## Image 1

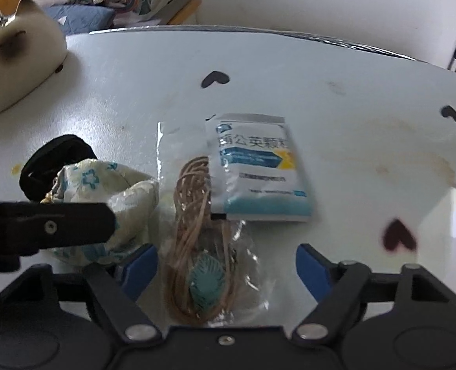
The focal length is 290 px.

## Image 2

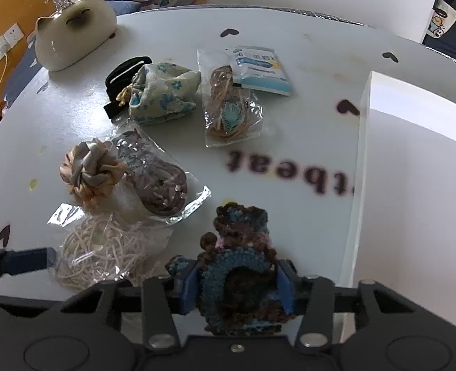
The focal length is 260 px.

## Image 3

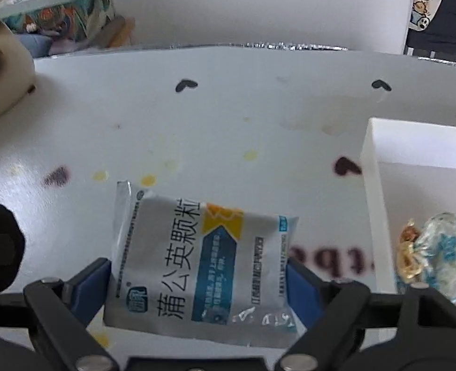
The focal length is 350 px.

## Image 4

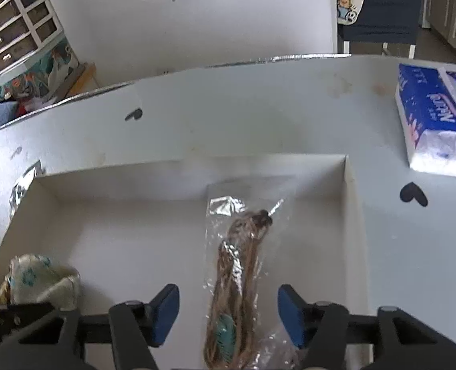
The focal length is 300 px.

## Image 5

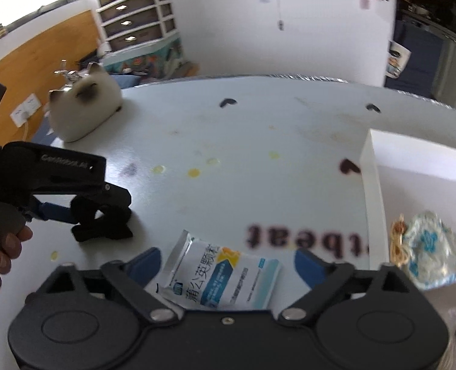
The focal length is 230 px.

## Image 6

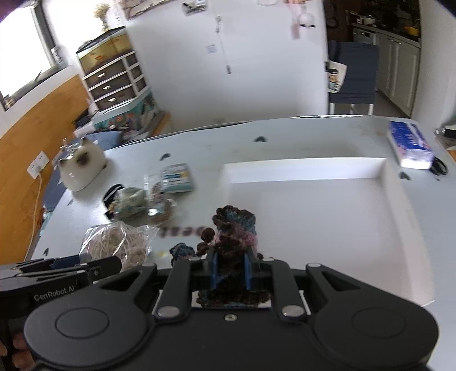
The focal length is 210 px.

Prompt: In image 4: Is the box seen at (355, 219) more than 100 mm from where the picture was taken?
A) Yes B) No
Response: A

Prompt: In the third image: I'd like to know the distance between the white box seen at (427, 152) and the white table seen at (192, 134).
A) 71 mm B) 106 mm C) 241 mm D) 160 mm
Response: C

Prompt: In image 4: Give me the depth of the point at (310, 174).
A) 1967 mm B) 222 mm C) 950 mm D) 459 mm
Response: B

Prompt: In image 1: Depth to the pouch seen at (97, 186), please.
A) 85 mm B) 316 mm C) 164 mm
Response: C

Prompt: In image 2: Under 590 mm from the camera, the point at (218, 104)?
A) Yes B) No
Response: A

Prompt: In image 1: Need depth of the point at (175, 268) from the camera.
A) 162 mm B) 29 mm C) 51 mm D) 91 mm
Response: A

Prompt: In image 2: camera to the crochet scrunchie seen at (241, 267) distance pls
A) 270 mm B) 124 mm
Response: B

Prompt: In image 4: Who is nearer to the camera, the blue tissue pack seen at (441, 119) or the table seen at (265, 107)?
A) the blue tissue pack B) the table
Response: A

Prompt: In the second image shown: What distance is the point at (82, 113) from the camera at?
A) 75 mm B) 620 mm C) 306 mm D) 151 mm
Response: C

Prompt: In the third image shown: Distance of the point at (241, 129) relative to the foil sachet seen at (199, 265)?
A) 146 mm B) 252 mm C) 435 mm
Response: B

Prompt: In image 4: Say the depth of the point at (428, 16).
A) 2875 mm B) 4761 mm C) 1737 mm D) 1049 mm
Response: C

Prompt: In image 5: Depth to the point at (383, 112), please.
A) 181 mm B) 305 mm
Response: B

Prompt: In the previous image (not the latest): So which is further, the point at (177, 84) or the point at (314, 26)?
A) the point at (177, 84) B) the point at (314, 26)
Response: B

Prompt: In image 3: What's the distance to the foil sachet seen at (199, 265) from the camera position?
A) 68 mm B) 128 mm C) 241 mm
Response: B

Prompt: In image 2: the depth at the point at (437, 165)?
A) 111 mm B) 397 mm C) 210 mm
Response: C

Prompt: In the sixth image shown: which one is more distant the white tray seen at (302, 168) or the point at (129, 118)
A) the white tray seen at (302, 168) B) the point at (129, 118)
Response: B

